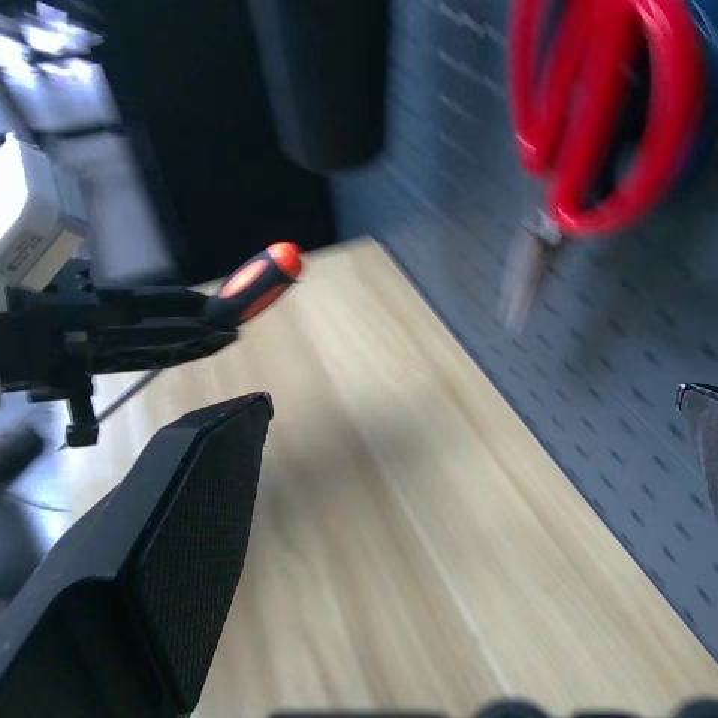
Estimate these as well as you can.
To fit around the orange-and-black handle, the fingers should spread 26 mm.
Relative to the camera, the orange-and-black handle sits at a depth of 306 mm.
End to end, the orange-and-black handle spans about 59 mm.
